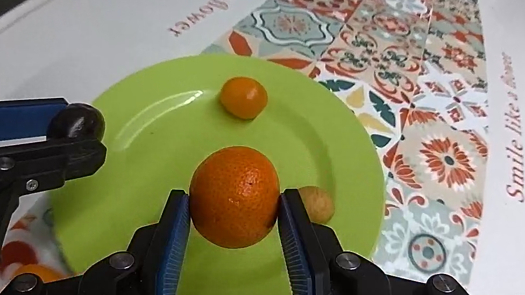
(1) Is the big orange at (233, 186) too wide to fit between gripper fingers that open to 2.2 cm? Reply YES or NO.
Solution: YES.
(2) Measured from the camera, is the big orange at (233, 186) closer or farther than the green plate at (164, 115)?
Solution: closer
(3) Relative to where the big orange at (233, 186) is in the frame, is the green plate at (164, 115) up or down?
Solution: up
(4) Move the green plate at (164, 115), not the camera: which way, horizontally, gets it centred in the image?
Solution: right
